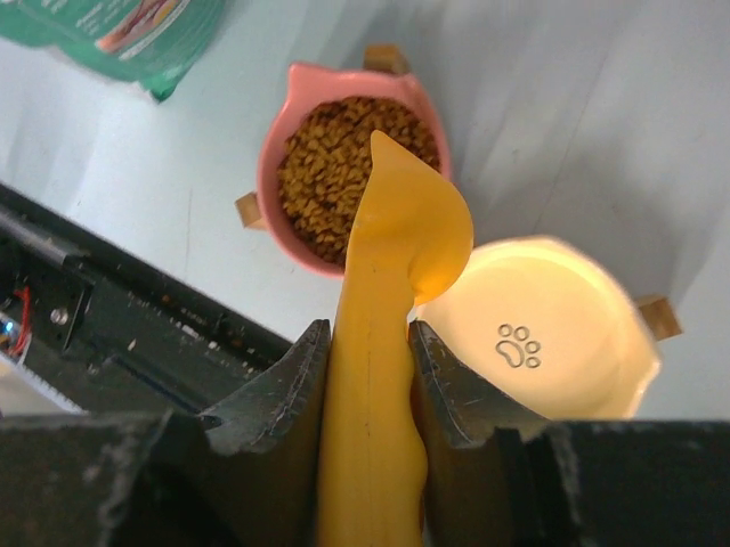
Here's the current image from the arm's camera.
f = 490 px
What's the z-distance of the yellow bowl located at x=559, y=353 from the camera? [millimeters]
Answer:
283 millimeters
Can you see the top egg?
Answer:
no
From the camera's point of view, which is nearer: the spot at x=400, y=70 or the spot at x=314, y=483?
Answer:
the spot at x=314, y=483
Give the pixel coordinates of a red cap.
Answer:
I can't answer that: there isn't a red cap in the photo.
